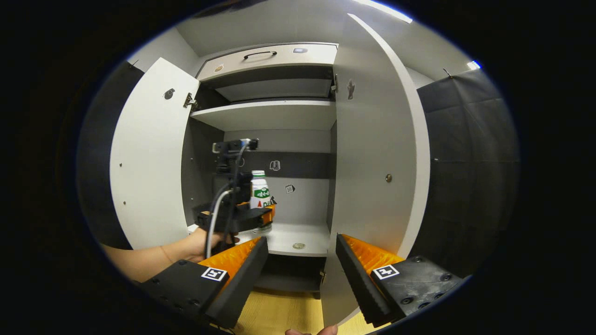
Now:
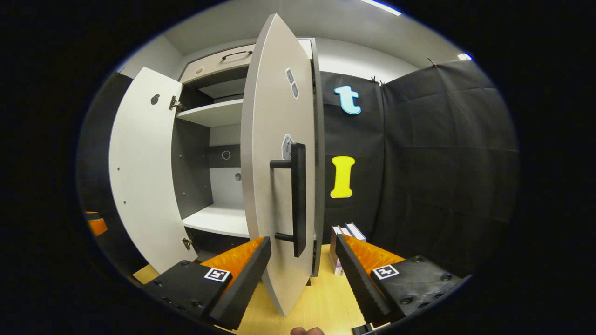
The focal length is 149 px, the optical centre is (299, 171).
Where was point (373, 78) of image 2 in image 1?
hidden
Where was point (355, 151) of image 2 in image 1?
hidden
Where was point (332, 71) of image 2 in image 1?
hidden
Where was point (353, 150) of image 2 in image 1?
hidden
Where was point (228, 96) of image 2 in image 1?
[245, 99]
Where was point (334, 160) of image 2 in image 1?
hidden
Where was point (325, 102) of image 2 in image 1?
hidden
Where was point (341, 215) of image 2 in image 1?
hidden
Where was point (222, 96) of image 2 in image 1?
[238, 100]
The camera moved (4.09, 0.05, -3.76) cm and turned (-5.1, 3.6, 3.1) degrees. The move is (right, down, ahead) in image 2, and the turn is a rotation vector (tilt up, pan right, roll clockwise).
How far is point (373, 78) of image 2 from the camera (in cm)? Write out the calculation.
In image 1: hidden, so can't triangulate
Estimated depth ≈ 92.1 cm
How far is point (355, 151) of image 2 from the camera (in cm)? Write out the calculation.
In image 1: hidden, so can't triangulate
Estimated depth ≈ 96.5 cm
